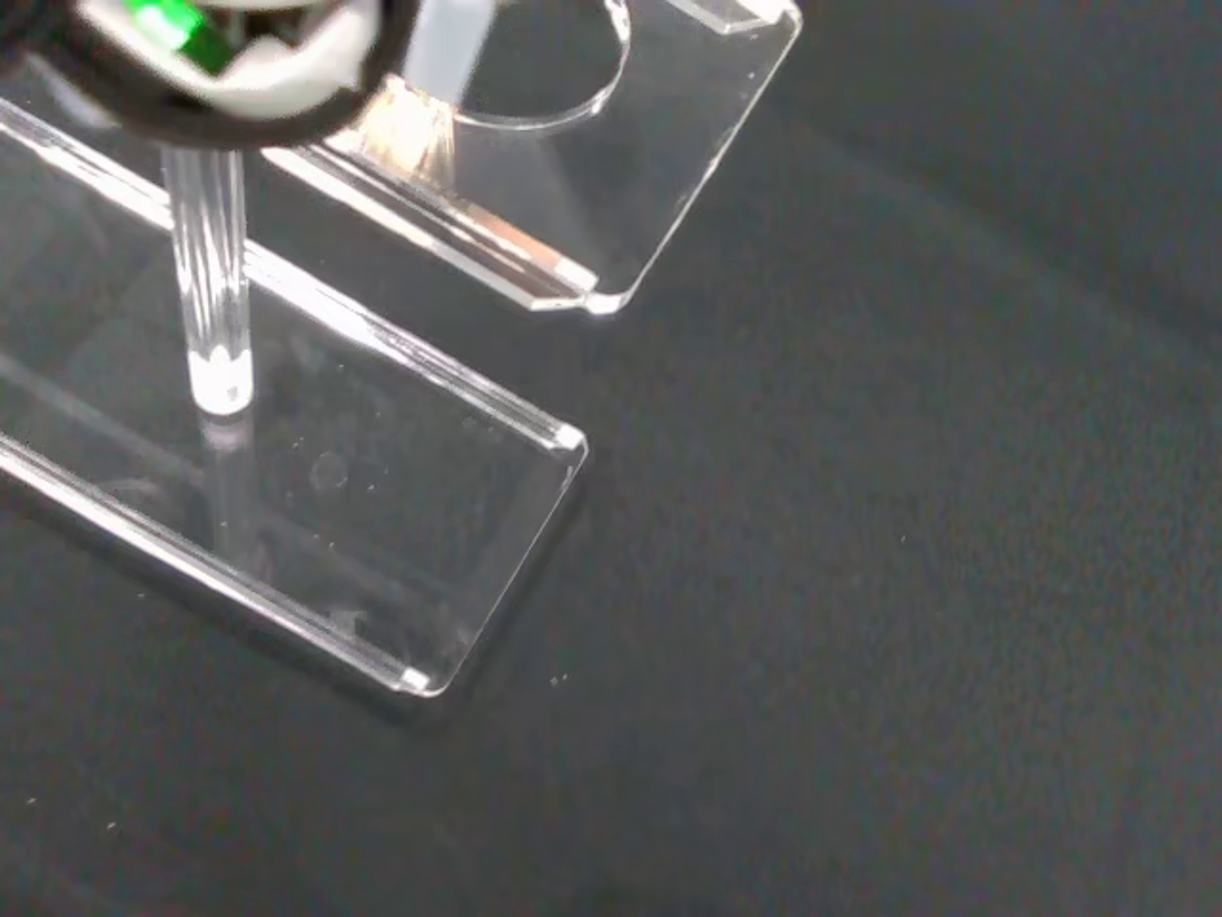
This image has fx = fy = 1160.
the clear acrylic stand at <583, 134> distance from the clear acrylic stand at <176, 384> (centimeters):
20.6
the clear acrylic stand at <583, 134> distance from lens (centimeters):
17.9
